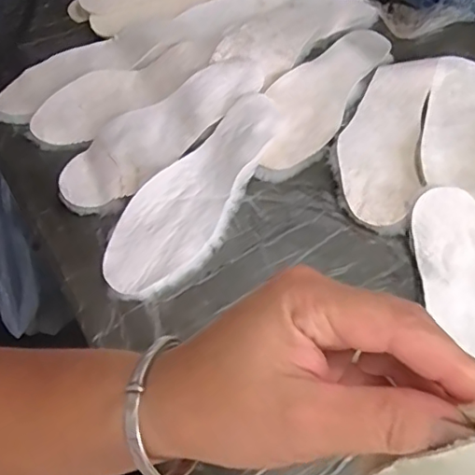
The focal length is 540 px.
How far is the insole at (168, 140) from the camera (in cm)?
62.8
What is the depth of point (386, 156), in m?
0.605
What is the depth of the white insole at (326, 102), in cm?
66.6
